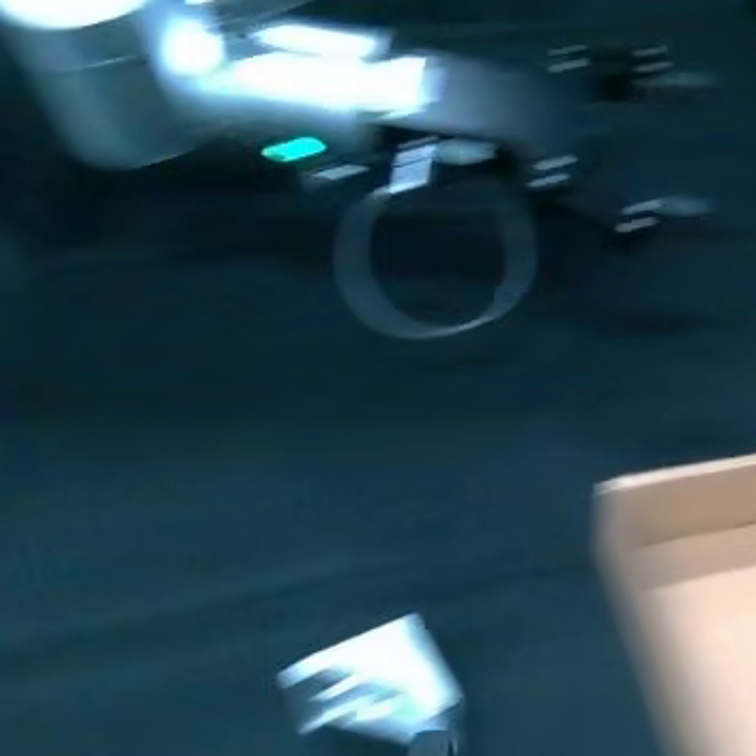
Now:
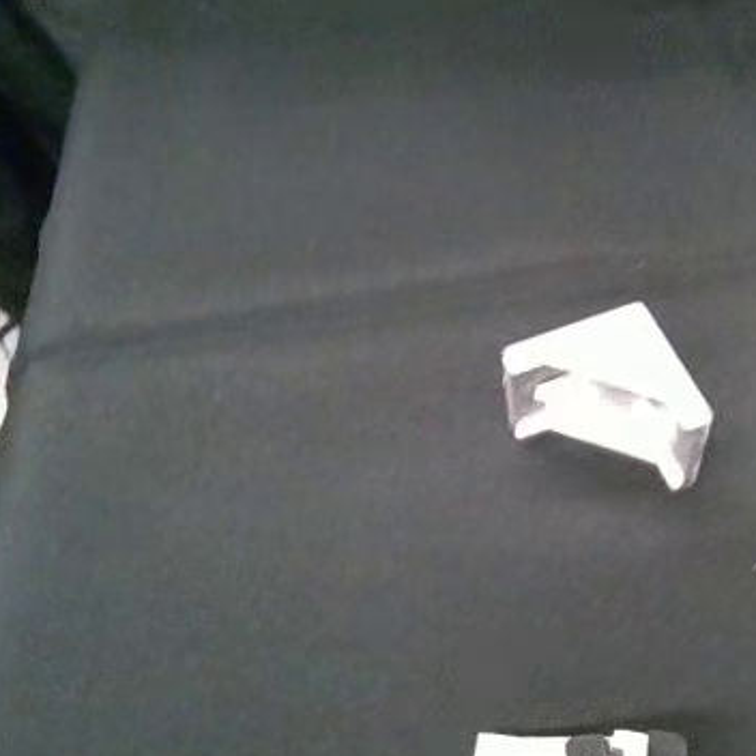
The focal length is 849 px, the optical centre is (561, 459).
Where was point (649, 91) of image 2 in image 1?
[433, 433]
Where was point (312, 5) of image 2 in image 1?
[167, 371]
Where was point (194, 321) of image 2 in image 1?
[37, 644]
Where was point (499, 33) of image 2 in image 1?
[317, 390]
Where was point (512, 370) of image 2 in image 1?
[291, 680]
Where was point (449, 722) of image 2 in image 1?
out of view
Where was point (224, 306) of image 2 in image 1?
[65, 629]
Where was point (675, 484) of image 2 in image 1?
out of view
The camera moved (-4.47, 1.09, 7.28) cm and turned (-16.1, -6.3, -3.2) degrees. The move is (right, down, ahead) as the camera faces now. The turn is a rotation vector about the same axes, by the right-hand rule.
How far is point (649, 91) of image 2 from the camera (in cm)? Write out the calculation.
Same point in image 1: (433, 433)
Lens distortion: small
With the camera's turn undone = (433, 433) rotated by (16.1, 6.3, 3.2) degrees = (532, 182)
Shift in x = 532 - 649 = -117 px
Pixels from centre = 532 - 561 = -29 px
Depth = (focal length · move right - pixels from centre · move ahead) / shift = (849 · (-4.47) - (-29) · 7.28) / (-117) = (-3795.03 - (-211.12)) / (-117) = -3583.91 / (-117) = 30.6 cm
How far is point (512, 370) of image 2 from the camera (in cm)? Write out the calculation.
Same point in image 1: (291, 680)
Lens distortion: small
With the camera's turn undone = (291, 680) rotated by (16.1, 6.3, 3.2) degrees = (393, 422)
Shift in x = 393 - 512 = -119 px
Pixels from centre = 393 - 561 = -168 px
Depth = (focal length · move right - pixels from centre · move ahead) / shift = (849 · (-4.47) - (-168) · 7.28) / (-119) = (-3795.03 - (-1223.04)) / (-119) = -2571.99 / (-119) = 21.6 cm
